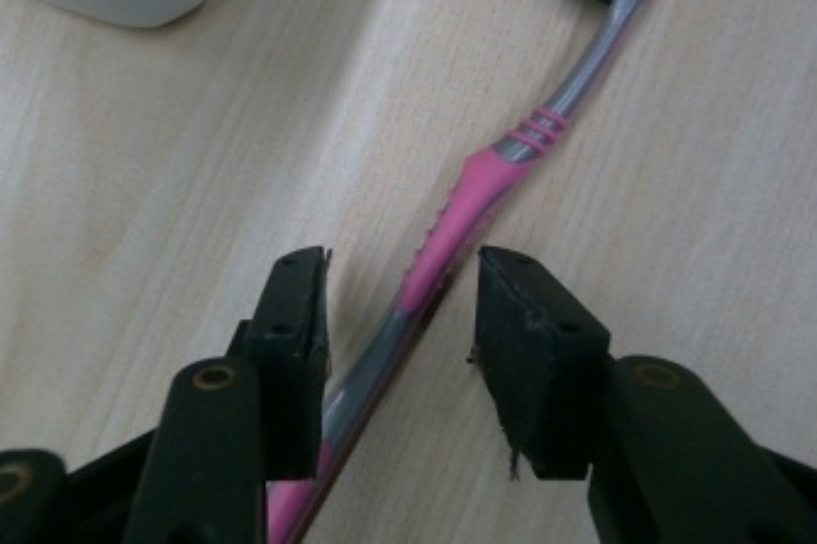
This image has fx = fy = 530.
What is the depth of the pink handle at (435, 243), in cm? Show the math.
Physical size ≈ 3.6 cm
Edge pixels: (400, 289), (502, 158)
Size in the image = √((502 − 400)² + (289 − 158)²) = 166 px
Depth = focal length × physical size / size in the image = 530 × 3.6 / 166 = 11.5 cm
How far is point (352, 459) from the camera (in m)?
0.118
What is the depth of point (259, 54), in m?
0.129
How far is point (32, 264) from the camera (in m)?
0.134
